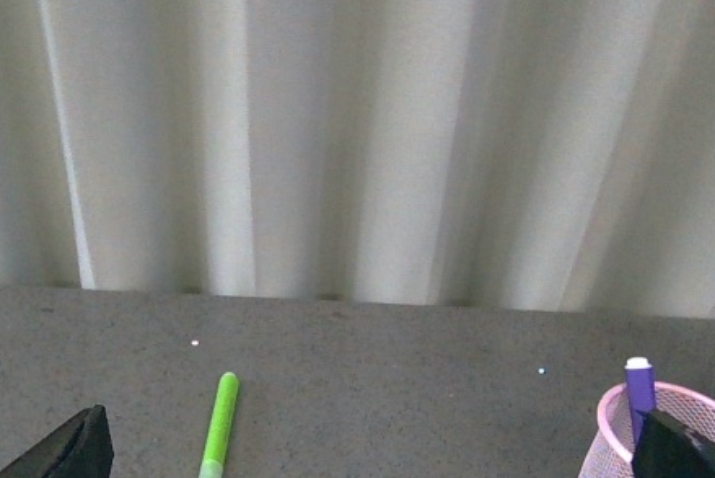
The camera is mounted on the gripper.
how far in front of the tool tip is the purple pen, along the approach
23.2 centimetres.

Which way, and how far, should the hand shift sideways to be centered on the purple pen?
18.8 centimetres right.

